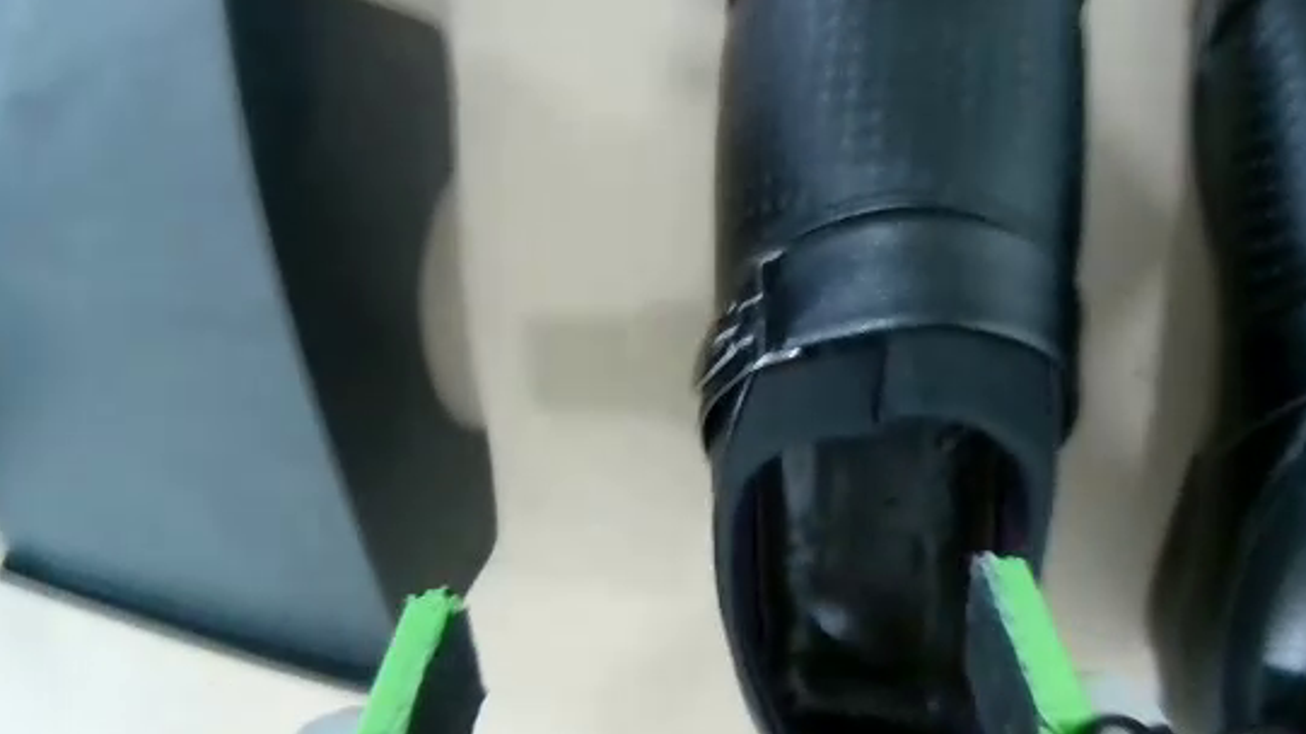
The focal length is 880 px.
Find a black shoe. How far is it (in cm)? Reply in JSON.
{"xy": [889, 358], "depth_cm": 15.0}
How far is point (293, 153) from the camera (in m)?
0.170
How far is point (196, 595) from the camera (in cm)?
24.6
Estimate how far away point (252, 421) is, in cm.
19.7
